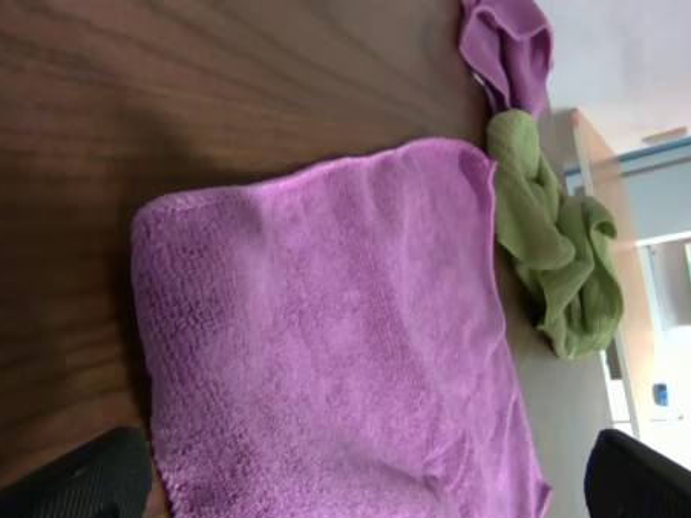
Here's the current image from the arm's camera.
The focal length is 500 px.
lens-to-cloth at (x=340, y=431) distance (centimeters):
18.9
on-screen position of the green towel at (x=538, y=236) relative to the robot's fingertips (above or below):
above
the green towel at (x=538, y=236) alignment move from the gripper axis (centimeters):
14.3 to the right, then 7.8 down
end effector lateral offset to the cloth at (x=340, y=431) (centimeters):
0.8 to the left
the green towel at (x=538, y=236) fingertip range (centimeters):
35.1
